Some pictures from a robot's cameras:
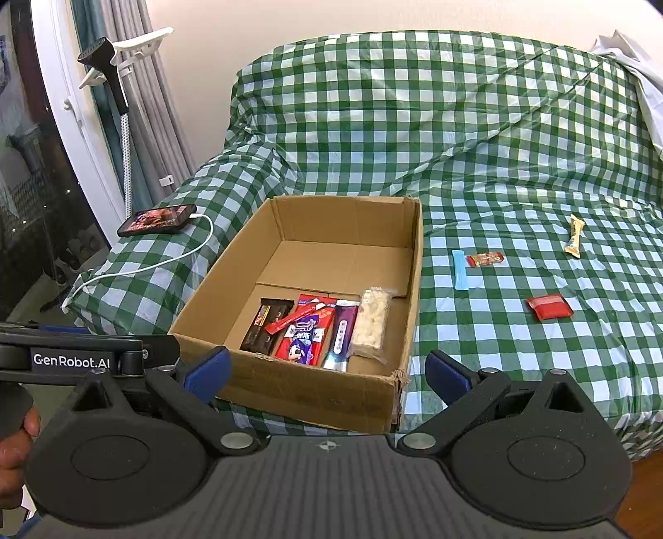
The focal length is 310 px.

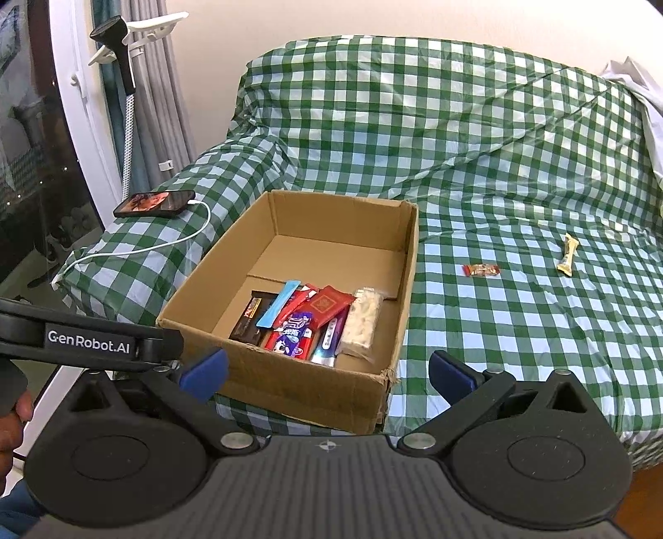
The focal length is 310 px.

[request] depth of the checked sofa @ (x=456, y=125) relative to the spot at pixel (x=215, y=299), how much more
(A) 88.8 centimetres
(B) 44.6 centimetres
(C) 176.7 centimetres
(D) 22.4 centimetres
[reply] D
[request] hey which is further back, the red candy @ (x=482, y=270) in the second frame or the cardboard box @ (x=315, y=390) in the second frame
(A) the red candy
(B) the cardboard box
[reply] A
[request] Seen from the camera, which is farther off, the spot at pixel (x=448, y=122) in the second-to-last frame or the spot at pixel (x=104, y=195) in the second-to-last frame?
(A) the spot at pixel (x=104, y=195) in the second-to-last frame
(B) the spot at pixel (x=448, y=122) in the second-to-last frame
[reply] A
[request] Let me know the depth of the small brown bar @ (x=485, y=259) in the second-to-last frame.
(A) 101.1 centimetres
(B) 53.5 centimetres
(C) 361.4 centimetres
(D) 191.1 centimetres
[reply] B
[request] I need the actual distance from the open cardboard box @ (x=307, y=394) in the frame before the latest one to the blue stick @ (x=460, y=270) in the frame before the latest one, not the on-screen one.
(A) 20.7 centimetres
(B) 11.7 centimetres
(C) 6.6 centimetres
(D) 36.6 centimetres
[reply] D
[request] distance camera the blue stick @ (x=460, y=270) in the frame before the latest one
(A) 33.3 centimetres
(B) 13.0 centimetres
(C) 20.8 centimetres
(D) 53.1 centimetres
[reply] D
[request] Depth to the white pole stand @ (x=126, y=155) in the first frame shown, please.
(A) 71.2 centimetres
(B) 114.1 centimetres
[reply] A
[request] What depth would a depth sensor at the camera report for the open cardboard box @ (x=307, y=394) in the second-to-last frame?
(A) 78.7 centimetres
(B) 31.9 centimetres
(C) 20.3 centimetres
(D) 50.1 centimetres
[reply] B
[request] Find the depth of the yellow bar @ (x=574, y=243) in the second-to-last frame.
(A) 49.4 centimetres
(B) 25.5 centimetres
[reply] A
